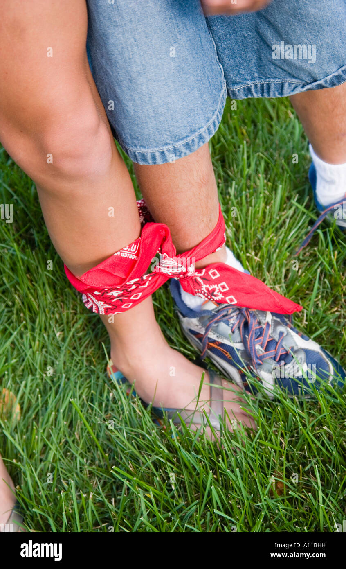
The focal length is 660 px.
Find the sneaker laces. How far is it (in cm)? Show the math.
Position in the image: (250, 335)
Edges: (212, 317), (290, 356)
Size in the image = √((290 − 212)² + (356 − 317)²) = 87 px
Real size ≈ 13.4 cm
Distance = focal length × real size ÷ size in the image = 660 × 13.4 ÷ 87 = 101.7 cm
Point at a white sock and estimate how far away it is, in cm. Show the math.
Position in the image: (200, 301)
Edges: (185, 303), (237, 259)
Size in the image = √((237 − 185)² + (303 − 259)²) = 68 px
Real size ≈ 10.9 cm
Distance = focal length × real size ÷ size in the image = 660 × 10.9 ÷ 68 = 105.8 cm
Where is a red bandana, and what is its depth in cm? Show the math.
Position in the image: (203, 283)
Edges: (65, 266), (300, 307)
Size in the image = √((300 − 65)² + (307 − 266)²) = 239 px
Real size ≈ 32.9 cm
Distance = focal length × real size ÷ size in the image = 660 × 32.9 ÷ 239 = 90.9 cm
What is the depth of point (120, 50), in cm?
77.1
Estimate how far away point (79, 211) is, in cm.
82.7
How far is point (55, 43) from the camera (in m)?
0.716
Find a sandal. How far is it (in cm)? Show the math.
Position in the image: (183, 413)
Edges: (109, 376), (223, 413)
Size in the image = √((223 − 109)² + (413 − 376)²) = 120 px
Real size ≈ 18.0 cm
Distance = focal length × real size ÷ size in the image = 660 × 18.0 ÷ 120 = 99.0 cm
